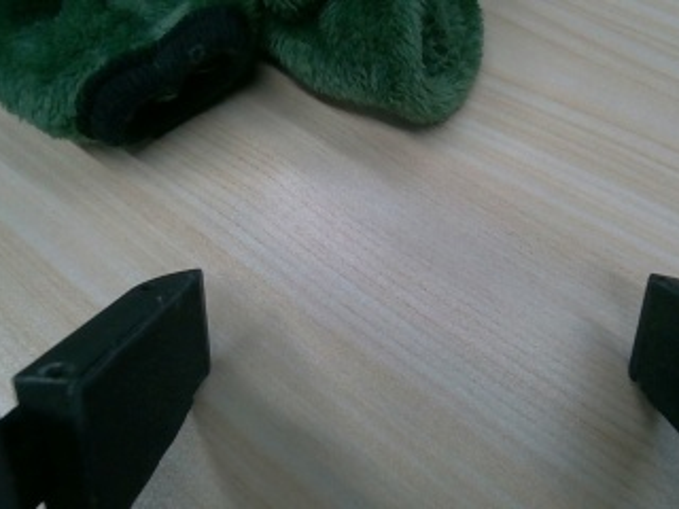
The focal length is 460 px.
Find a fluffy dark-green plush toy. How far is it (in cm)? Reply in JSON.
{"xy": [385, 56], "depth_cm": 11.4}
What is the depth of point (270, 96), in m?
0.14
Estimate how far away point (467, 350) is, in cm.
10.1
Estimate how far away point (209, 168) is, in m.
0.12
